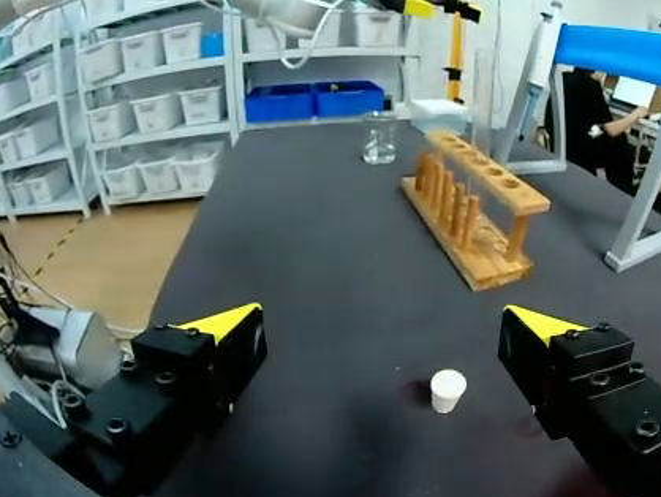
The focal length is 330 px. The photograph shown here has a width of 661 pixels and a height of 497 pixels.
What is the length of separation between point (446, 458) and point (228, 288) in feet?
0.783

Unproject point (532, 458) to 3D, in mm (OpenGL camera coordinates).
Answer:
(114, -138, -149)

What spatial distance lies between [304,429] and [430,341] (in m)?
0.118

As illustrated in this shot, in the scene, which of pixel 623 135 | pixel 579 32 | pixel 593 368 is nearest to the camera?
pixel 593 368

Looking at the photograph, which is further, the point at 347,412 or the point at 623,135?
the point at 623,135

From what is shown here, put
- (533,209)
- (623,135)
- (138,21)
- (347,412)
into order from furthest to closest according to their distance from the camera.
(138,21) → (623,135) → (533,209) → (347,412)

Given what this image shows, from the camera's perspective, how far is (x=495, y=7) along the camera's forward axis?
1941mm

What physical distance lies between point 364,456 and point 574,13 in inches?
144.13

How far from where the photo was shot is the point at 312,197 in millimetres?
474

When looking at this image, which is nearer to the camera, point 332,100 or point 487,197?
point 487,197

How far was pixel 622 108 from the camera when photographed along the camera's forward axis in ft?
4.338

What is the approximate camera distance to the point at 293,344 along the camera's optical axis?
0.257m

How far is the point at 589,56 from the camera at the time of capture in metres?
0.283

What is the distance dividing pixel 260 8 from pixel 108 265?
1758mm

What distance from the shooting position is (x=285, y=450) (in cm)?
18.3

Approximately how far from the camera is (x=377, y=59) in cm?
221.0

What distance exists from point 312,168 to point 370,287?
0.325m

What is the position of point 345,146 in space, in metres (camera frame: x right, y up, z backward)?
(0.029, 0.210, -0.670)

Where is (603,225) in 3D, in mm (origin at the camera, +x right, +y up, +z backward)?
(365, 16, -342)

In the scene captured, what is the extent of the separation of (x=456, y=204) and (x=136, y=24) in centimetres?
267.5

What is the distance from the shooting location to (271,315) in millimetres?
285

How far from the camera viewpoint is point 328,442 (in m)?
0.187

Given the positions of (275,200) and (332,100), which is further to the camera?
(332,100)
